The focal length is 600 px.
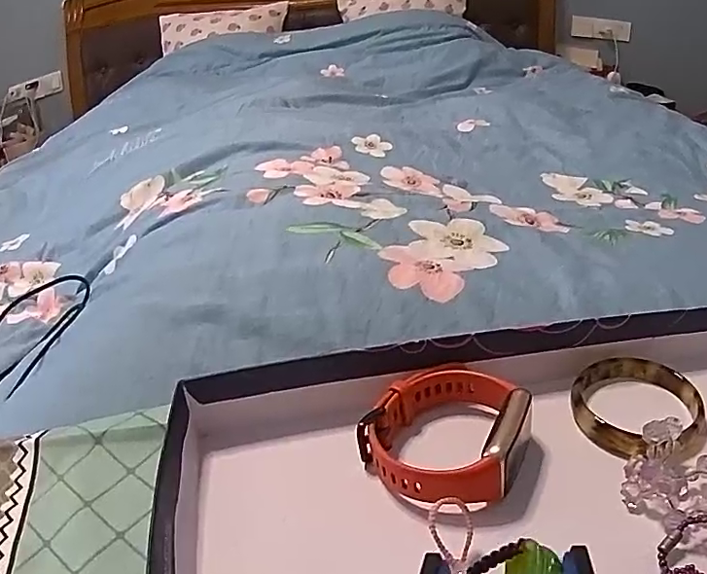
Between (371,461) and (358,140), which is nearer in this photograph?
(371,461)

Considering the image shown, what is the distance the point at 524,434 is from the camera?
219mm

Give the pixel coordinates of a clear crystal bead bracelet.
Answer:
(682, 480)

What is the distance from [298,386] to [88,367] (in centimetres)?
25.5

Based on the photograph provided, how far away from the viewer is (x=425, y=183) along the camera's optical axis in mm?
769

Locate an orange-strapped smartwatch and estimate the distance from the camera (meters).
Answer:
(443, 446), 0.238 meters

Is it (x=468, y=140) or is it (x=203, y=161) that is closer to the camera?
(x=203, y=161)

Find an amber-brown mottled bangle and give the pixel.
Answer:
(638, 407)

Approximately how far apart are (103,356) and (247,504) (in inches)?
10.50

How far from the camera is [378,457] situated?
21.6 cm

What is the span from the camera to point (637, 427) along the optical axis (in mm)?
235

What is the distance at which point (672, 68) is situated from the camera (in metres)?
2.206

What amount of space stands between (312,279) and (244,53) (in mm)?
1510

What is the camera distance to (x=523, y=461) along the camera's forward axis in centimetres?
22.6

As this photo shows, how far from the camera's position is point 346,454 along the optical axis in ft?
0.791

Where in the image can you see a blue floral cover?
[351, 197]

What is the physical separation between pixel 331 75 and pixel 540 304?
4.212 feet

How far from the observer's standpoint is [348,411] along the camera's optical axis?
257mm

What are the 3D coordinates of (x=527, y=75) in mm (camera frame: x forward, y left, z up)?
(1594, -457, 621)

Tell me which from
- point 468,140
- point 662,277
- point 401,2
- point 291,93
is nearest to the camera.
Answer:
point 662,277

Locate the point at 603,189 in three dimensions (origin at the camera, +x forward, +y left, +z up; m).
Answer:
(0.800, -0.346, 0.151)
